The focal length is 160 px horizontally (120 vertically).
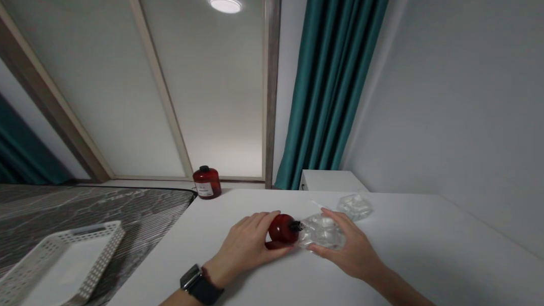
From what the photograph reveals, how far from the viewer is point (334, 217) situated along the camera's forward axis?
29.5 centimetres

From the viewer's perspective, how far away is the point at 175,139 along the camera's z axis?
62.99 inches

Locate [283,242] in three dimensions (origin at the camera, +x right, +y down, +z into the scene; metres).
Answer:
(0.022, 0.223, 0.299)

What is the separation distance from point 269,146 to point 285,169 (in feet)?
0.997

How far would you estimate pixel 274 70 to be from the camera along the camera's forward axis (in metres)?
1.029

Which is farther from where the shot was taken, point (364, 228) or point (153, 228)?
point (153, 228)

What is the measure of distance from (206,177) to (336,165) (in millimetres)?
1100

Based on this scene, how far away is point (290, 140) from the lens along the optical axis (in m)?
1.214

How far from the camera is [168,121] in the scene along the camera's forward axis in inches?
56.76

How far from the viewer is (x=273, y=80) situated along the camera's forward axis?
3.511 feet

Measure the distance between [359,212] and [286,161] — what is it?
0.908 metres

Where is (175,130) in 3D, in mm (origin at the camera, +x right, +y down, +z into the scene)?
(-873, -278, 1517)

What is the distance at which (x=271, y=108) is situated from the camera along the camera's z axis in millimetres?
1195

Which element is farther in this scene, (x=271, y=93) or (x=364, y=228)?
(x=271, y=93)

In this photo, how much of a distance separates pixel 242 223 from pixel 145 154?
1.849 metres

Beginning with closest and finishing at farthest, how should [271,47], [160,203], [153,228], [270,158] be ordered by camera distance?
1. [153,228]
2. [160,203]
3. [271,47]
4. [270,158]

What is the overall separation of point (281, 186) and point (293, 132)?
734mm

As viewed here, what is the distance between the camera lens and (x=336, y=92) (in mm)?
974

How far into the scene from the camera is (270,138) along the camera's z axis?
52.42 inches

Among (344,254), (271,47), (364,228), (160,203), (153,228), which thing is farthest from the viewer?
(271,47)

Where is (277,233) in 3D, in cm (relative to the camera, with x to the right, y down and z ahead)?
(1.1, 20.0, 29.9)

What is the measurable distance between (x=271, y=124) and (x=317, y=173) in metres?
0.616
